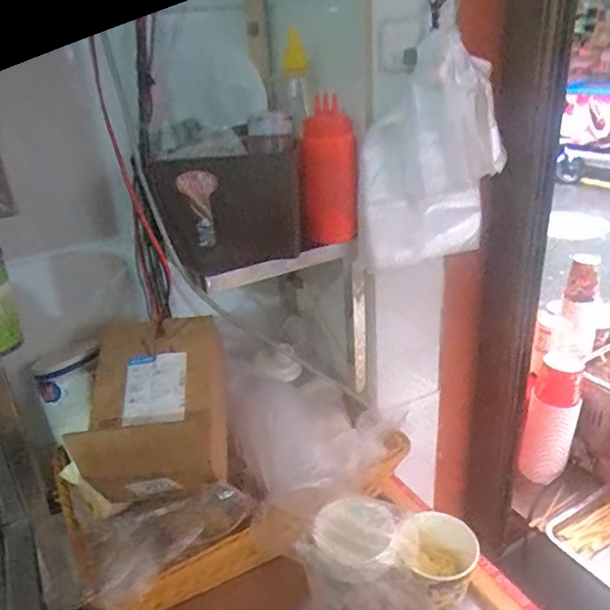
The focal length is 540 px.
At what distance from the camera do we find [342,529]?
21.45 inches

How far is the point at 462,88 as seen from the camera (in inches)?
24.41

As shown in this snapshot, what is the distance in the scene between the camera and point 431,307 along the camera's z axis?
0.803 meters

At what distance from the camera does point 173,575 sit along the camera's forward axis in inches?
23.24

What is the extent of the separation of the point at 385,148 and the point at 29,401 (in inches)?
22.87

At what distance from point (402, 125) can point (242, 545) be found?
534 millimetres

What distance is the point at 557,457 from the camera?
126.6 cm

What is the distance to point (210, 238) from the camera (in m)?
0.684

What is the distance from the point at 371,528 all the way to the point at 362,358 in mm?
285

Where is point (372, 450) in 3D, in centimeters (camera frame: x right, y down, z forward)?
(9.0, 19.4, 71.9)

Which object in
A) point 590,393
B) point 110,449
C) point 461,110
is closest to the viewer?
point 110,449

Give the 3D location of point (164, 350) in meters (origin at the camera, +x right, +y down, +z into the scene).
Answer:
(-0.184, 0.059, 0.705)

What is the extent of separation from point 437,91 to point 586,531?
0.987m

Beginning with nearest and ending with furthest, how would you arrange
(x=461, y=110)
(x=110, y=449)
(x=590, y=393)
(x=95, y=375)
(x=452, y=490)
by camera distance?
(x=110, y=449)
(x=461, y=110)
(x=95, y=375)
(x=452, y=490)
(x=590, y=393)

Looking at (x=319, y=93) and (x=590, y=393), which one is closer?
(x=319, y=93)

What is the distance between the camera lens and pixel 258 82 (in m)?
0.739

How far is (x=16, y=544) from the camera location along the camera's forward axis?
77.8cm

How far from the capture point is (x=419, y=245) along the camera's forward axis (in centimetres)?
72.7

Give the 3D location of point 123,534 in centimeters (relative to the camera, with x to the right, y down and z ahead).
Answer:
(-20.8, 26.2, 61.7)

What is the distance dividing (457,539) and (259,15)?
2.386 ft

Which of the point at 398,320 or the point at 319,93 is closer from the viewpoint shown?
the point at 319,93

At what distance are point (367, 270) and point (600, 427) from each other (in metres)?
0.849

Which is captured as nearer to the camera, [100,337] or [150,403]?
[150,403]
